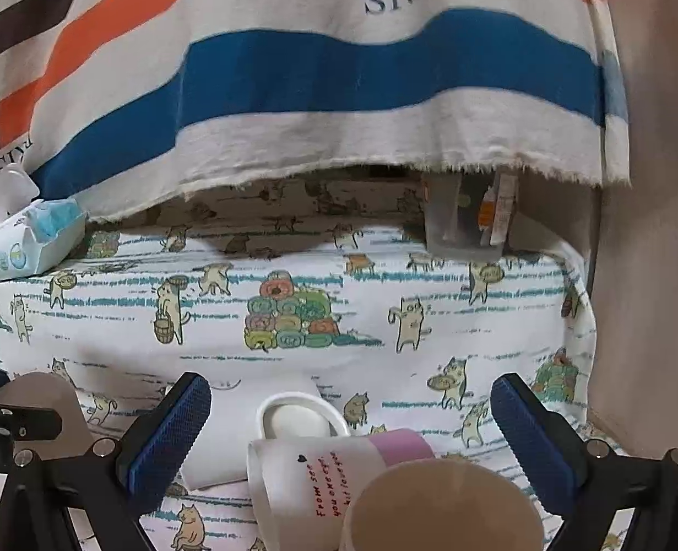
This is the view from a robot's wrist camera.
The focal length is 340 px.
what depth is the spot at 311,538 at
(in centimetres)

It's 13.2 centimetres away.

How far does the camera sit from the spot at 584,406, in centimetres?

Around 27.5 centimetres.

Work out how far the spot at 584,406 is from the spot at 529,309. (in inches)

Somewhere around 5.4 inches.

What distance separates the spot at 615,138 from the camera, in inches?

Its depth is about 7.7 inches.

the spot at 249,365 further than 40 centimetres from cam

no

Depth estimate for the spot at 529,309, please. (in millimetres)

Its depth is about 287 millimetres.

